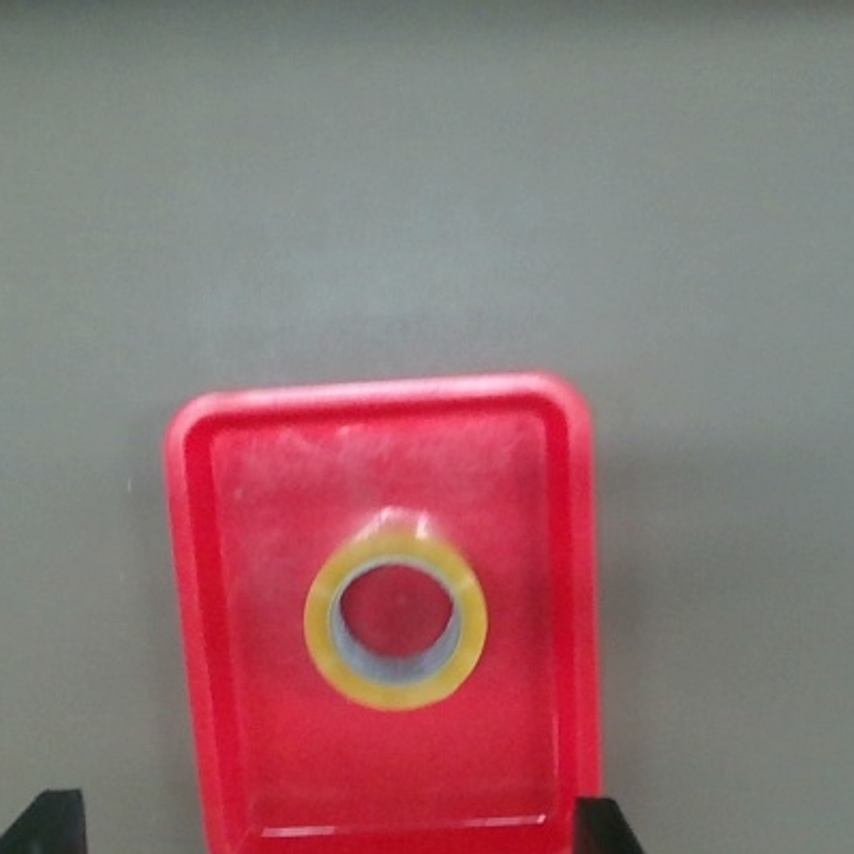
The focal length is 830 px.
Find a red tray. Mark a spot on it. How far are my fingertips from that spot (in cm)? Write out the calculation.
Where the fingertips would meet: at (336, 816), depth ≈ 16.4 cm
Red tray: at (431, 758), depth ≈ 57.6 cm
Ahead = object depth − fingertip depth = 57.6 − 16.4 = 41.2 cm
Right of the fingertips ≈ 3.9 cm
Down from the fingertips ≈ 11.0 cm
Distance = √(ahead² + right² + down²) = √(41.2² + 3.9² + 11.0²) = 42.8 cm
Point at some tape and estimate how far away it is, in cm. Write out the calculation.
Pixel: (377, 681)
Edges: (323, 565), (469, 674)
Span in pixels = √((469 − 323)² + (674 − 565)²) = 182 px
True span ≈ 11.2 cm
Distance = focal length × true span / span in pixels = 830 × 11.2 / 182 = 51.1 cm
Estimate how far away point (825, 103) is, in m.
0.50
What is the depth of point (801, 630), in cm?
55.6
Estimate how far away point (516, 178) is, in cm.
51.4
